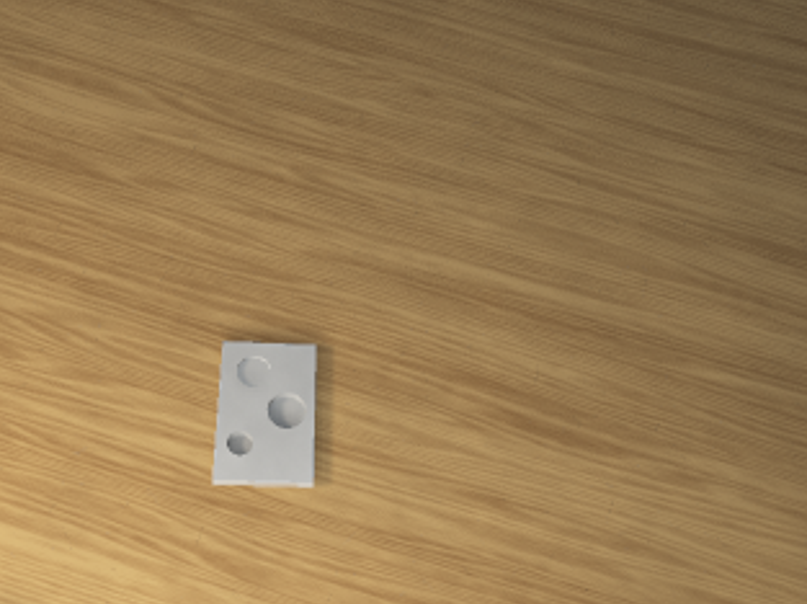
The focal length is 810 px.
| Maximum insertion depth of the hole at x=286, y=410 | 0.7cm |
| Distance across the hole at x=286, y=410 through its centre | 2.5cm |
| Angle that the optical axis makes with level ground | 58° |
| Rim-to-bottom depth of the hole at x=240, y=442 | 0.7cm |
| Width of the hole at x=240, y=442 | 1.6cm |
